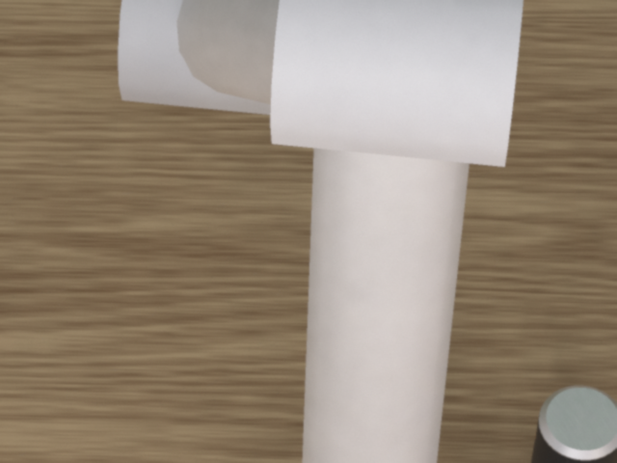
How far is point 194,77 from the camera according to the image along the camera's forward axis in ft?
4.167

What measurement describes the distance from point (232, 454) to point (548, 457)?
0.238 meters

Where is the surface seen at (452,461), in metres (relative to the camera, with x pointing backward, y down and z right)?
(-1.581, 0.154, 0.097)

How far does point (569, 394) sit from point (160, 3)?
1.250ft

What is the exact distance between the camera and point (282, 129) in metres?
1.014

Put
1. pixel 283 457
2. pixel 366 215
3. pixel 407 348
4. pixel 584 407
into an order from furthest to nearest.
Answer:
pixel 283 457 → pixel 584 407 → pixel 407 348 → pixel 366 215

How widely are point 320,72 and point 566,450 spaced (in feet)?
1.665

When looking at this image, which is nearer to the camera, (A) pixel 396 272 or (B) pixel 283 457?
(A) pixel 396 272

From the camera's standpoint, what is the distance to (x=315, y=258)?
1.120m

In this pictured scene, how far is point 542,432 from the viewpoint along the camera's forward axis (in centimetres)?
144.3

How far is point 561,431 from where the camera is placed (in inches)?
56.67

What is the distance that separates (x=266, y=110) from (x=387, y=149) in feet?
0.905

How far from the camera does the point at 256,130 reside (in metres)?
1.742

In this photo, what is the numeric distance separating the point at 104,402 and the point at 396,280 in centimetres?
54.7

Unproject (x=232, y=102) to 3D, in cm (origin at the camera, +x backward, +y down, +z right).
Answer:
(-128.5, -7.0, -4.1)

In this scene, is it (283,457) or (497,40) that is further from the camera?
(283,457)

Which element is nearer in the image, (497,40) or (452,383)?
(497,40)

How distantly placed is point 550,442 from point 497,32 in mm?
504

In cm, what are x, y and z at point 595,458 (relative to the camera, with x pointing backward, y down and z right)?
(-143.3, 13.8, 17.4)

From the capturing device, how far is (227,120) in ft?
5.732

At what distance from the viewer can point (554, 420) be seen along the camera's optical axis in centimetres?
144.4

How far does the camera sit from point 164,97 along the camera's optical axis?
128.9 centimetres

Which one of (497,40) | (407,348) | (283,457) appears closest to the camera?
(497,40)
